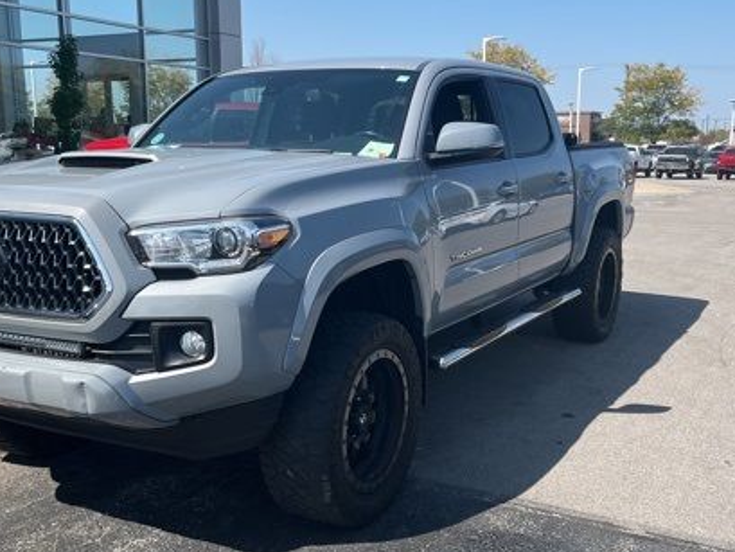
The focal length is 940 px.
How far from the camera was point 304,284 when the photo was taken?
3.38 meters

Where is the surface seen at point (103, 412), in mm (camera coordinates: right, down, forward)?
(-880, 456, 3144)

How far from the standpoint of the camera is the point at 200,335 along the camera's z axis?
316 centimetres

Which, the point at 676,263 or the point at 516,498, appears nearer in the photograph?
the point at 516,498

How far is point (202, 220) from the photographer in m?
3.23

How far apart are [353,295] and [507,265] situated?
60.7 inches

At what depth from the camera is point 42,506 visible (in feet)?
13.5

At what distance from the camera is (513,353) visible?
699 cm

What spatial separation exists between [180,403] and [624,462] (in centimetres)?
248

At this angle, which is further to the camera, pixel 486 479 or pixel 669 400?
pixel 669 400

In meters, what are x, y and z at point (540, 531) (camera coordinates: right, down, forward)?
(0.71, 1.06, 3.82)

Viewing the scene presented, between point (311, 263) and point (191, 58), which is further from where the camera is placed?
point (191, 58)

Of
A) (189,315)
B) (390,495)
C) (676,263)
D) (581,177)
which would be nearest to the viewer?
(189,315)

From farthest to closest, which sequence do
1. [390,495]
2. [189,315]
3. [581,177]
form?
[581,177] > [390,495] > [189,315]

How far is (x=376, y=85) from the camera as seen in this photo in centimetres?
477

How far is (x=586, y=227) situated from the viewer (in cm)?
675

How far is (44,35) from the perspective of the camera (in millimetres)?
19794

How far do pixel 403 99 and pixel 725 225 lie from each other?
1487 cm

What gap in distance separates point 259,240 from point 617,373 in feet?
13.0

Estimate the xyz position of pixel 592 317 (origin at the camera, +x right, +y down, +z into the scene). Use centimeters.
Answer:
(172, 32, 711)

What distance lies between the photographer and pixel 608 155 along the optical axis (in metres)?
7.37

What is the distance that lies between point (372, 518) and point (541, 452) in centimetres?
133

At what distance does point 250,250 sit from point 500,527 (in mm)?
1600
